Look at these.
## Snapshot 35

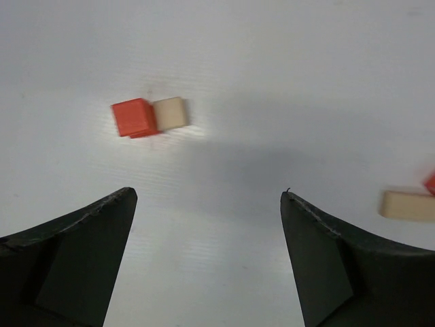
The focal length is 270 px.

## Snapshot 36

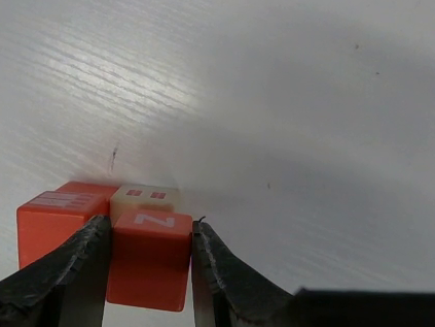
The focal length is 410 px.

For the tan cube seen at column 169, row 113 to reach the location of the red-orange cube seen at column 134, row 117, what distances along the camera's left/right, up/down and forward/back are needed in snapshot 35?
Left: 1.0 inches, down: 0.4 inches, back: 1.2 inches

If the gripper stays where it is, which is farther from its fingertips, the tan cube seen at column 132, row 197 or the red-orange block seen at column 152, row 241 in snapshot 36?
The tan cube

